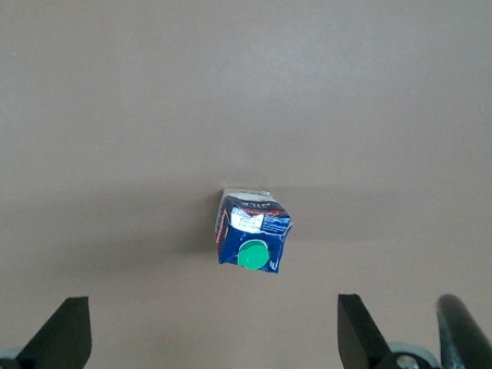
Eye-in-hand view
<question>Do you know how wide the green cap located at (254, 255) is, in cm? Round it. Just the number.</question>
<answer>3</answer>
